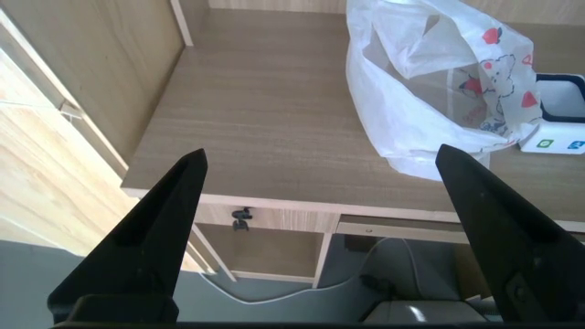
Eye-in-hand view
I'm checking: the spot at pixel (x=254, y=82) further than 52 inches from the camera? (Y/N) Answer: N.
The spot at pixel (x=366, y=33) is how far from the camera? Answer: Its depth is about 14.9 inches.
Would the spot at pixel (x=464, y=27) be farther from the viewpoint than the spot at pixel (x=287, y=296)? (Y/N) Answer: N.
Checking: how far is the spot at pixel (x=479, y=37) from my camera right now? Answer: Roughly 17.5 inches.
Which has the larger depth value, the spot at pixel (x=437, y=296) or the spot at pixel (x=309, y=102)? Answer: The spot at pixel (x=437, y=296) is the farther one.
